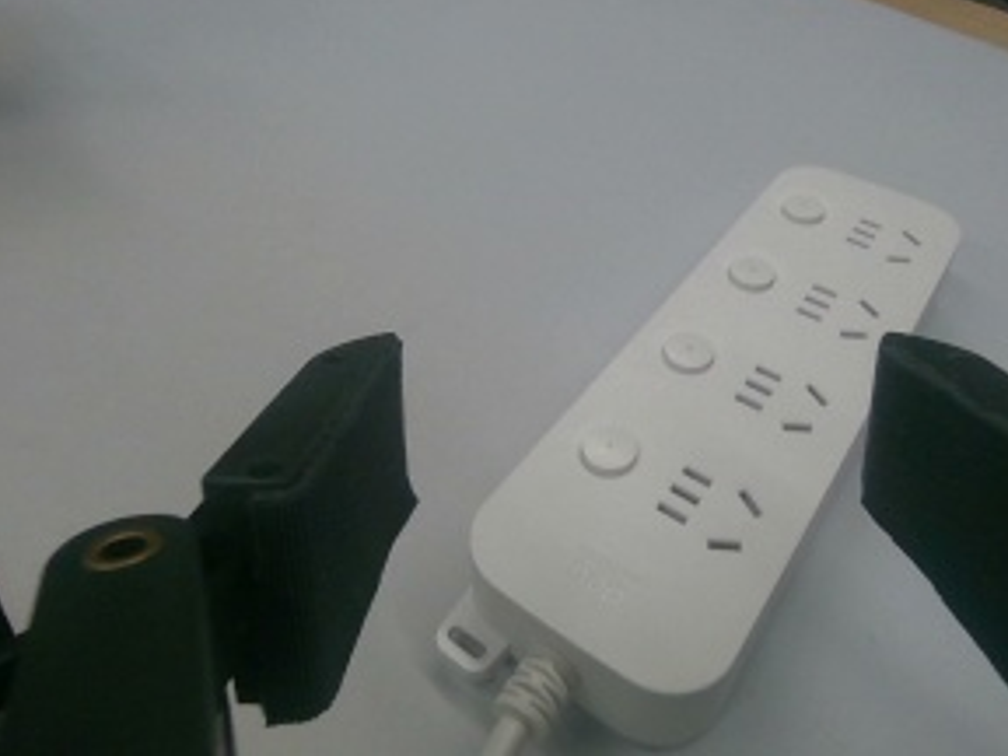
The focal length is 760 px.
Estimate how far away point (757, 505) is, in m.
0.18
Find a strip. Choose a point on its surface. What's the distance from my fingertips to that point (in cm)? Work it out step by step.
Where the fingertips would meet: pixel (612, 379), depth ≈ 11.2 cm
Strip: pixel (722, 442), depth ≈ 19.6 cm
Ahead = object depth - fingertip depth = 19.6 - 11.2 = 8.4 cm
Right of the fingertips ≈ 3.5 cm
Down from the fingertips ≈ 2.1 cm
Distance = √(ahead² + right² + down²) = √(8.4² + 3.5² + 2.1²) = 9.3 cm
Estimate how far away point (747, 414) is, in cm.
20.3
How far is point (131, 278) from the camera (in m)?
0.29
